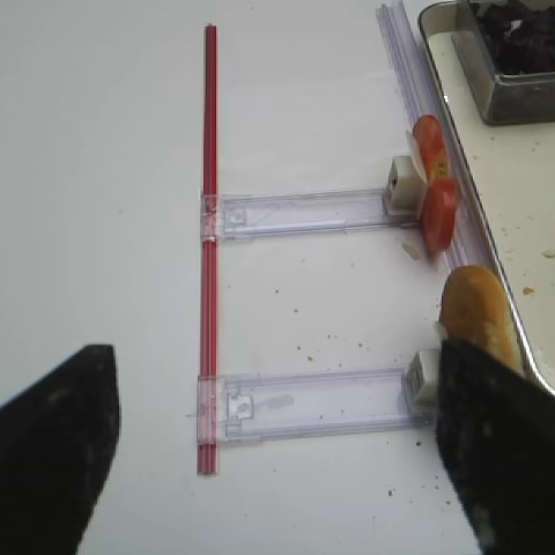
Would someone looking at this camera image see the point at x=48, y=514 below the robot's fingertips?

Yes.

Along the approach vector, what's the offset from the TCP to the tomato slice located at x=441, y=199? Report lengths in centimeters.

22.9 cm ahead.

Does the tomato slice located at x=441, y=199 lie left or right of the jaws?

Should be right.

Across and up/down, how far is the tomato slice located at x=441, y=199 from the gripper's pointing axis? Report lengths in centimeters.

The gripper should go 10.3 cm right and 2.7 cm down.

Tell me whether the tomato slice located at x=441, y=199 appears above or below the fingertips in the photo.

In the photo, the tomato slice located at x=441, y=199 is above the fingertips.

